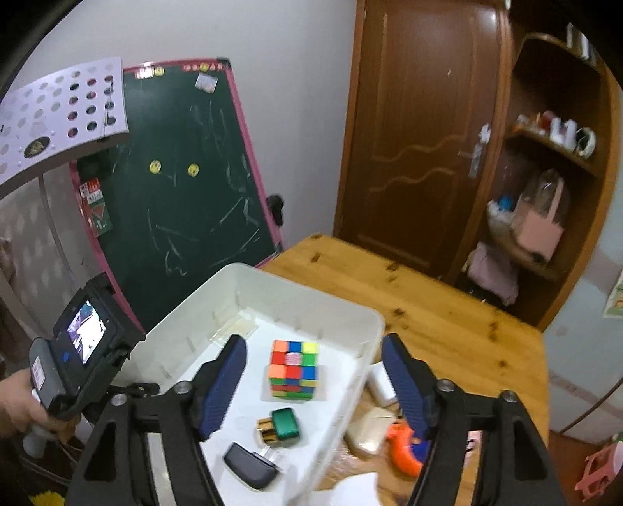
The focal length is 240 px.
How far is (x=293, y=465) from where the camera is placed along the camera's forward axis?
207mm

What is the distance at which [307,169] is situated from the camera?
1.180m

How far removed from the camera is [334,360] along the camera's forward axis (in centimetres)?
32.9

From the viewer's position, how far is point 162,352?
0.256 m

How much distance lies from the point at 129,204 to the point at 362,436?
59.7cm

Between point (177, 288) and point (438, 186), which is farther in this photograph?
point (438, 186)

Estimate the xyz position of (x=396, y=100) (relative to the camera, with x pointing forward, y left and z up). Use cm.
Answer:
(102.3, -44.9, 96.8)

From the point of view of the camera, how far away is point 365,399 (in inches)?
11.16

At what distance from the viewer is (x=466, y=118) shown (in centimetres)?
85.4

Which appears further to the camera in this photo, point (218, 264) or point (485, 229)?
point (485, 229)

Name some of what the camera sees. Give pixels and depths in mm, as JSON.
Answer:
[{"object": "wooden table", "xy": [448, 311], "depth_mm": 427}, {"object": "black plug adapter", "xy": [251, 467], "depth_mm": 181}, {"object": "colourful puzzle cube", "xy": [294, 368], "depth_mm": 258}, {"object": "gold cap", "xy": [280, 428], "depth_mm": 212}, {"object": "orange toy", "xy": [405, 448], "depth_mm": 199}, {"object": "white plastic bin", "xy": [351, 311], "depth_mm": 310}]

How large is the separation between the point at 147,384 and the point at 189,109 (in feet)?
2.046

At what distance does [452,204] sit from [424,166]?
26.2 centimetres

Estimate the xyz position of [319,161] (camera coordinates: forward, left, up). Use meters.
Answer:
(1.225, -0.020, 0.623)

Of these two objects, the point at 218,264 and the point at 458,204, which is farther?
the point at 458,204

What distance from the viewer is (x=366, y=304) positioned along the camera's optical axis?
0.435 metres

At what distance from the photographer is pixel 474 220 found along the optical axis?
1.086m

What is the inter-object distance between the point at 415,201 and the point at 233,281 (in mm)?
1237
